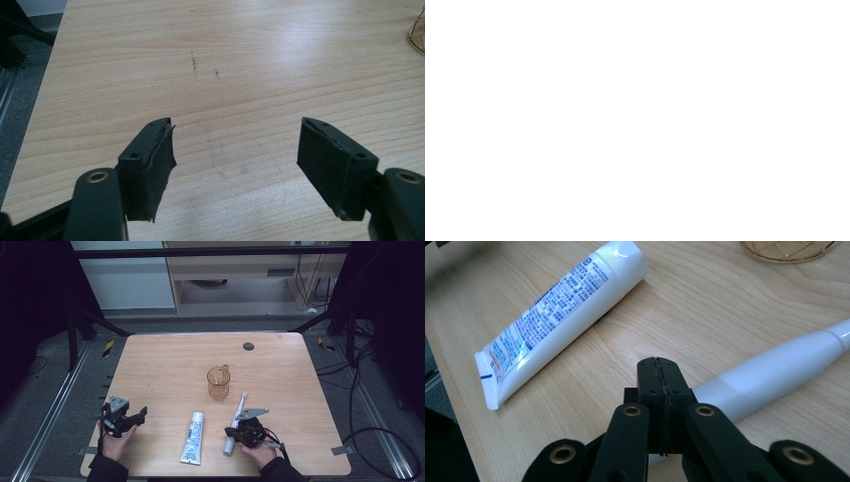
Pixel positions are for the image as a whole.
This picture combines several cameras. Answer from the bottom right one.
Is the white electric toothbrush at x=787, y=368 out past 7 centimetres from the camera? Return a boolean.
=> True
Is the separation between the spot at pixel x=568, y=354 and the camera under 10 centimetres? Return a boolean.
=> False
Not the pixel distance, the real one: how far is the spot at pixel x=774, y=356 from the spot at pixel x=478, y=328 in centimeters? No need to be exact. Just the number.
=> 25
